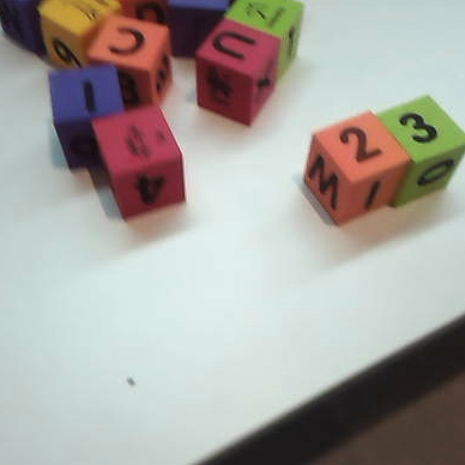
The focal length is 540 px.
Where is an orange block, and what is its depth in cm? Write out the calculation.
Position in the image: (132, 44)
Opposite edges: (90, 61), (169, 61)
Span in pixels = 169 − 90 = 79 px
Real span ≈ 6.4 cm
Depth = focal length × real span ÷ span in pixels = 540 × 6.4 ÷ 79 = 43.7 cm
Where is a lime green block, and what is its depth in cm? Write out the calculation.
Position in the image: (435, 144)
Opposite edges: (405, 104), (437, 189)
Span in pixels = √((437 − 405)² + (189 − 104)²) = 91 px
Real span ≈ 6.9 cm
Depth = focal length × real span ÷ span in pixels = 540 × 6.9 ÷ 91 = 40.9 cm
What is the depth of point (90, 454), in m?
0.32
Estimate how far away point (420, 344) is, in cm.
36.9
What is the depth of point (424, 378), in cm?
115.7
